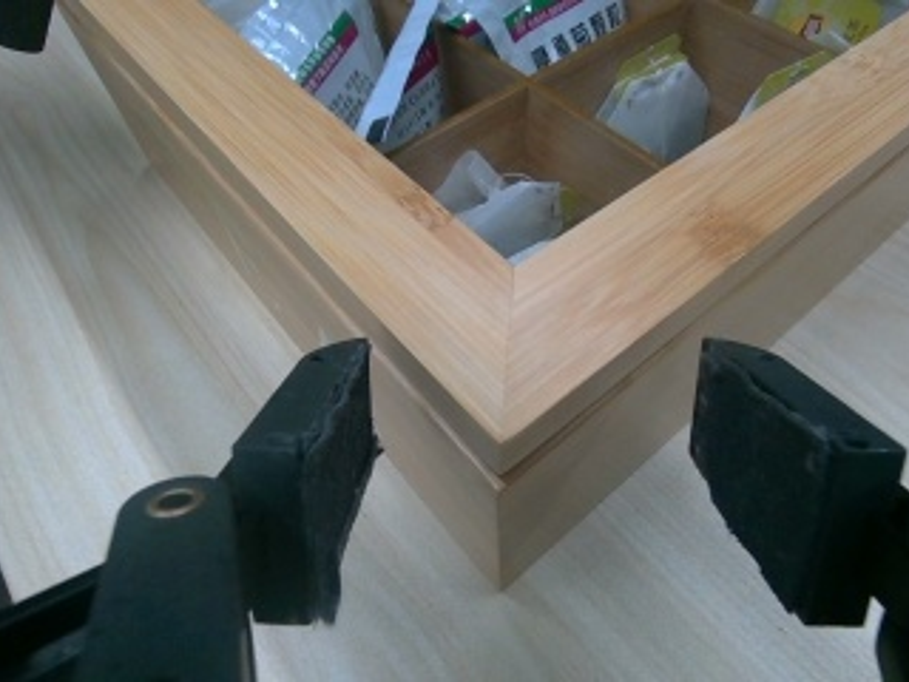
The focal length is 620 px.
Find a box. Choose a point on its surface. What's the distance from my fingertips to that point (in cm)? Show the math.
Where the fingertips would meet: pixel (527, 387), depth ≈ 11.2 cm
Box: pixel (535, 353), depth ≈ 9.5 cm
Forward = object depth − fingertip depth = 9.5 − 11.2 = -1.7 cm
Right of the fingertips ≈ 0.0 cm
Down from the fingertips ≈ -0.6 cm
Total distance = √(forward² + right² + down²) = √((-1.7)² + 0.0² + (-0.6)²) = 1.8 cm
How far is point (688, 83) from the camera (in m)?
0.19
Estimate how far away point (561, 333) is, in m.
0.10
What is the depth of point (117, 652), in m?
0.05
